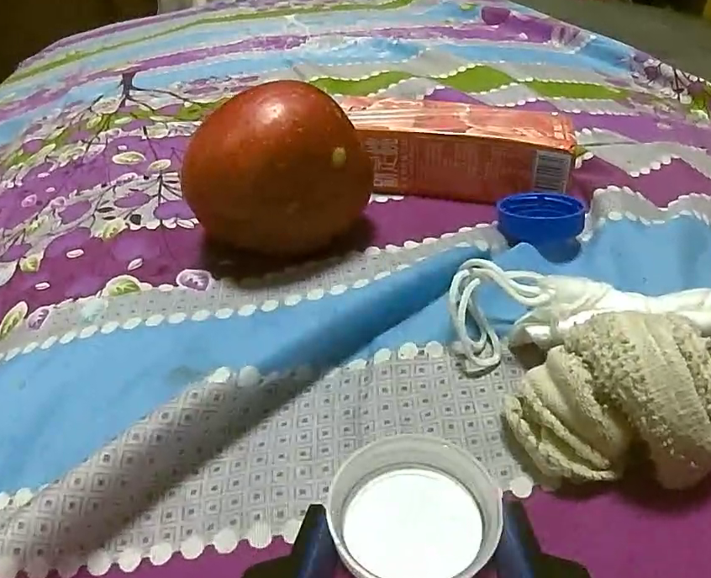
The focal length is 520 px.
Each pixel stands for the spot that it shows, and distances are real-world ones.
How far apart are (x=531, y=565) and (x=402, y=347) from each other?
0.304ft

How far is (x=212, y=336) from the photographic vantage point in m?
0.17

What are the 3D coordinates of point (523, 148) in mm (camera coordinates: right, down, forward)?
(77, -70, 233)

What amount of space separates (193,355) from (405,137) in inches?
5.71

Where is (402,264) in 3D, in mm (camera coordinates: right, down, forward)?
(18, -10, 204)

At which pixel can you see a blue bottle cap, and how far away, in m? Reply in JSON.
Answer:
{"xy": [539, 218], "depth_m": 0.205}

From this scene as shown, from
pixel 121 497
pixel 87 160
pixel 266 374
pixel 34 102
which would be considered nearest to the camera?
pixel 121 497

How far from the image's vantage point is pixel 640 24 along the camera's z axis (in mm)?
876

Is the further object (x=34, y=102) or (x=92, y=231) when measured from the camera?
(x=34, y=102)

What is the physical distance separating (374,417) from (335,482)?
0.098 feet

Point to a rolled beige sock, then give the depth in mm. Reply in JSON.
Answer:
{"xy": [632, 390], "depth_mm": 107}

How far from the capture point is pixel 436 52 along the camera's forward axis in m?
0.47

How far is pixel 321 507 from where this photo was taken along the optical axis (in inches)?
4.31

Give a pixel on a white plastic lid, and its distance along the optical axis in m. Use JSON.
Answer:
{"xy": [413, 542], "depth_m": 0.106}

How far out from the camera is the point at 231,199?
186mm

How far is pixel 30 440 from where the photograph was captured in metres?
0.14

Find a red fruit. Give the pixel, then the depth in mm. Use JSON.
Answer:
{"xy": [279, 167], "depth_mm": 181}

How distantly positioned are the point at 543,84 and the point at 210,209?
34.2cm

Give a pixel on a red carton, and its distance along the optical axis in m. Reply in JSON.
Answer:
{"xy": [472, 151], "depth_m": 0.240}

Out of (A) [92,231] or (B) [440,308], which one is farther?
(A) [92,231]

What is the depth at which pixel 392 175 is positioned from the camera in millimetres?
254

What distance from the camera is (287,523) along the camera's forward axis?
11.4cm
